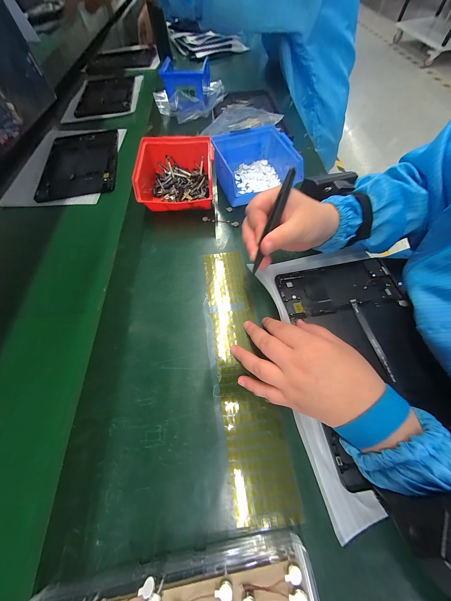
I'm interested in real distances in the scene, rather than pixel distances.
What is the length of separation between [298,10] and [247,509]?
85.5cm

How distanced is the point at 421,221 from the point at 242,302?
0.245m

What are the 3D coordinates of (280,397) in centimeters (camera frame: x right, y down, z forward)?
(5.6, 9.7, 19.0)

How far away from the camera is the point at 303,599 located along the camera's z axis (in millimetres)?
134

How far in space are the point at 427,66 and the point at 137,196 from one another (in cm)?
262.6

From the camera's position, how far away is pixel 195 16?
0.403 meters

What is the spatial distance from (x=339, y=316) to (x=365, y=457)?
14.5cm

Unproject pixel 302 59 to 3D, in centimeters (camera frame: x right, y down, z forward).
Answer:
(19.8, -61.7, 48.6)

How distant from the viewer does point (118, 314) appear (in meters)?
0.254

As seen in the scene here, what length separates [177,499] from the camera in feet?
0.576

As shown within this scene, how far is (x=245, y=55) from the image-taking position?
69.4 cm

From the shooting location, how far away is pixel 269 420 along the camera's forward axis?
202 mm

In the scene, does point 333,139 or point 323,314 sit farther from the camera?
point 333,139

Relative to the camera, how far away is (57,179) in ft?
1.310

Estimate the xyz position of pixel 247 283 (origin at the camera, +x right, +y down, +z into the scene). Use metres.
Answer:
(0.032, -0.024, 0.276)

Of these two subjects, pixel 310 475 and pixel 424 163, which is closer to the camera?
pixel 310 475

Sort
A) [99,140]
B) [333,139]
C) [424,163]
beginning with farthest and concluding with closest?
[333,139] → [99,140] → [424,163]

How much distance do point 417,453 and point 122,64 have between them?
3.799 feet

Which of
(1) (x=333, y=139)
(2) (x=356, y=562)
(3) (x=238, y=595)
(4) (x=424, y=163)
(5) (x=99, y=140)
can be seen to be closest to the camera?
(3) (x=238, y=595)

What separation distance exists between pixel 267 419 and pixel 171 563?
0.133 metres

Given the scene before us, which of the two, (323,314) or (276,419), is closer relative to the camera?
(276,419)

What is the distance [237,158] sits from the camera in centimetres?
36.8

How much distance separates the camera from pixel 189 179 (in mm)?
350
